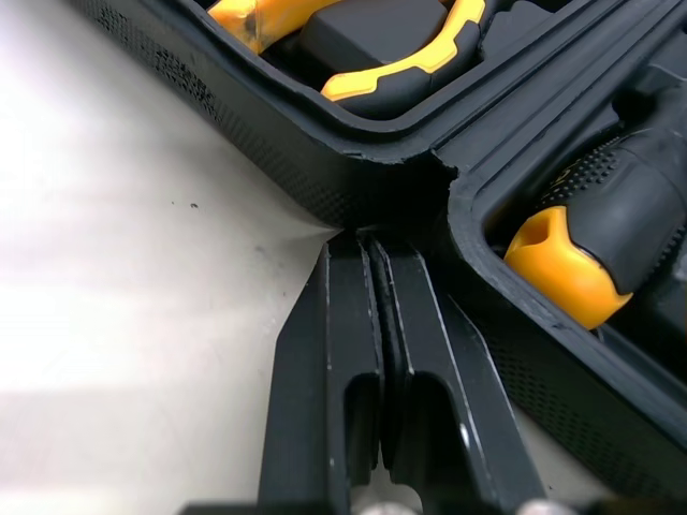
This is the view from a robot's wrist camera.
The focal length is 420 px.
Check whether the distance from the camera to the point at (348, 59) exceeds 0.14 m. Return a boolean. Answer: False
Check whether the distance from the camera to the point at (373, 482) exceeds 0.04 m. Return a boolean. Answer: True
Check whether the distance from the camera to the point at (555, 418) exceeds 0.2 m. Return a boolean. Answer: False
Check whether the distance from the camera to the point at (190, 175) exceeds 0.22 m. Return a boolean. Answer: False
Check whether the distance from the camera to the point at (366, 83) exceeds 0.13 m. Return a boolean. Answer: False
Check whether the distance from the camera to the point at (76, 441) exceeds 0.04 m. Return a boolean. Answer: True
